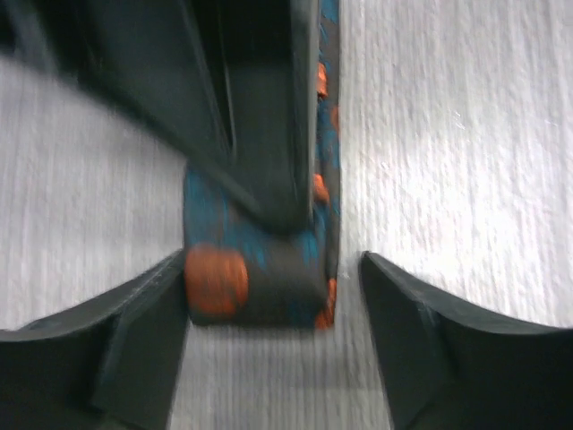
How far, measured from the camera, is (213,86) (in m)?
0.091

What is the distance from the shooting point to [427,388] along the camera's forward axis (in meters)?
0.083

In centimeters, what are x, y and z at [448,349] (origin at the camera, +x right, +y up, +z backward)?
(3.4, -2.8, -7.3)

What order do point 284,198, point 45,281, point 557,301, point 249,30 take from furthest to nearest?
point 45,281 > point 557,301 > point 284,198 > point 249,30

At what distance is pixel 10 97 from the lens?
18.3 centimetres

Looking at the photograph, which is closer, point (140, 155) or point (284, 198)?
point (284, 198)

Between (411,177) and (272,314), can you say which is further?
(411,177)

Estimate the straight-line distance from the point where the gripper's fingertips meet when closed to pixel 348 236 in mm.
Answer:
32

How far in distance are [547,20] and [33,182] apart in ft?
0.847

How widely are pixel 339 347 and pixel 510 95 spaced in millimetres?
136

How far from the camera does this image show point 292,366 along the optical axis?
0.151 meters

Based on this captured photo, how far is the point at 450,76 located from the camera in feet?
0.529

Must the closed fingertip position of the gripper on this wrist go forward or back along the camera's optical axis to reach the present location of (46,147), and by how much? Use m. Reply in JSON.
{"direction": "forward", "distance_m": 0.027}

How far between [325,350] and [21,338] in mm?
118

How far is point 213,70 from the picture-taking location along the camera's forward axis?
8.8 cm

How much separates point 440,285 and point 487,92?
90mm

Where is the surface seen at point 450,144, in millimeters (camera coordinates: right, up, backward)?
(73, 32, -157)

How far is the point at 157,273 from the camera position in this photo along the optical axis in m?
0.113

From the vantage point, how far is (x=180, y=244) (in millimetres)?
163

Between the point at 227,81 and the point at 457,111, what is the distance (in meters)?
0.116

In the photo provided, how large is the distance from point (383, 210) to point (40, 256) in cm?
16.4

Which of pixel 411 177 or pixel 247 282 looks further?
pixel 411 177

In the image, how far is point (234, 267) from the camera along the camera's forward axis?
116mm

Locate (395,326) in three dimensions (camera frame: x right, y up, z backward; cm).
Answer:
(3.3, -3.3, -10.6)

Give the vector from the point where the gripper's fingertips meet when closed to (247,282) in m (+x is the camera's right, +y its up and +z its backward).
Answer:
(-0.010, -0.003, 0.033)

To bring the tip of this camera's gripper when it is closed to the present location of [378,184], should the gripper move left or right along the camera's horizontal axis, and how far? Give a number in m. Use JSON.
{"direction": "right", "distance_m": 0.044}

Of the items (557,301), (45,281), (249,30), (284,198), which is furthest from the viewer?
(45,281)
